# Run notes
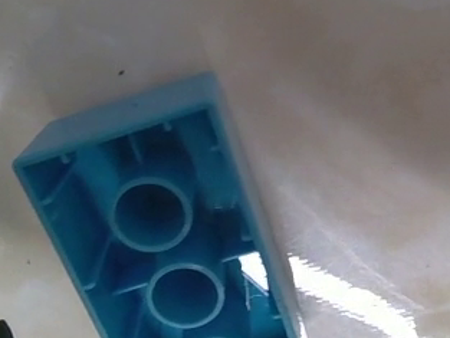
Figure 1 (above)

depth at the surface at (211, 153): 0.105 m.
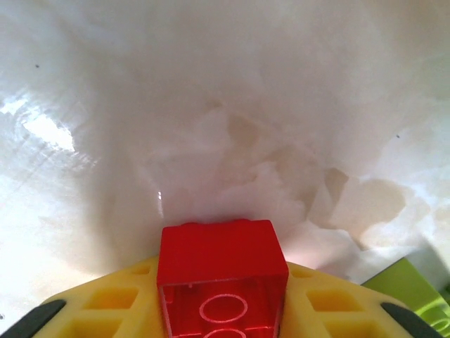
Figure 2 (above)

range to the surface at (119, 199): 0.077 m.
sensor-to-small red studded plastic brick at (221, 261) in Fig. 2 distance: 0.073 m.
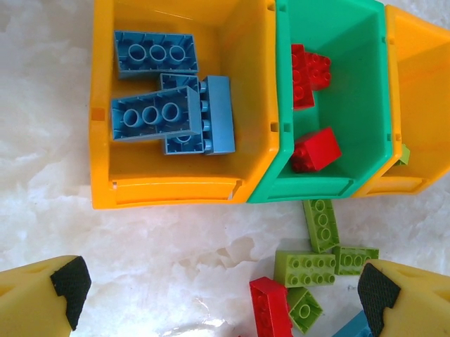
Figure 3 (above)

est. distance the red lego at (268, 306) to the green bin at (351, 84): 0.225 m.
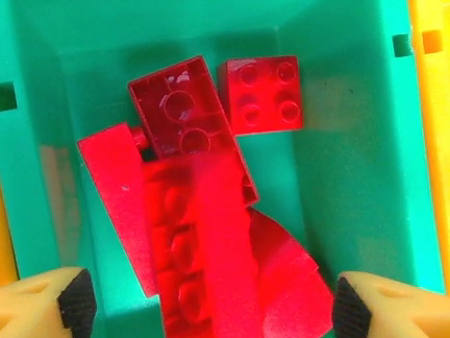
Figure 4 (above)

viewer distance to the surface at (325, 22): 0.148 m.
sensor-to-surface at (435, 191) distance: 0.129 m.
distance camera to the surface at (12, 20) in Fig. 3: 0.199 m.
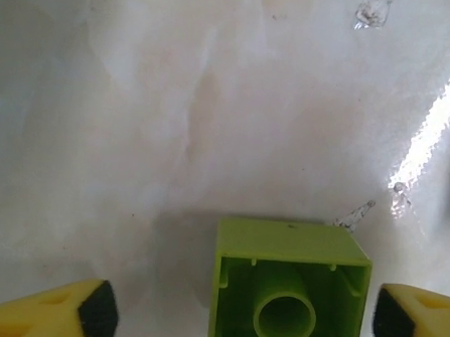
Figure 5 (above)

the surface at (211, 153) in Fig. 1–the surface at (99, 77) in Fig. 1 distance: 0.025 m.
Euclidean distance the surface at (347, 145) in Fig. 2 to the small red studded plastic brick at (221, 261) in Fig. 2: 0.049 m.
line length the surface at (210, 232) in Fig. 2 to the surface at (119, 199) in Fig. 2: 0.028 m.
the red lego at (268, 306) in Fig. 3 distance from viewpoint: 0.242 m.
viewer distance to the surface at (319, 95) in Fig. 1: 0.106 m.
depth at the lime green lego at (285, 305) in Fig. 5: 0.094 m.
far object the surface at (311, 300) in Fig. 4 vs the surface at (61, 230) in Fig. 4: The surface at (311, 300) in Fig. 4.
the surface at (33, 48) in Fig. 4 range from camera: 0.113 m.
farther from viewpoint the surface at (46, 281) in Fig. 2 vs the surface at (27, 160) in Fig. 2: The surface at (46, 281) in Fig. 2.
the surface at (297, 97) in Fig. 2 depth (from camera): 0.070 m.
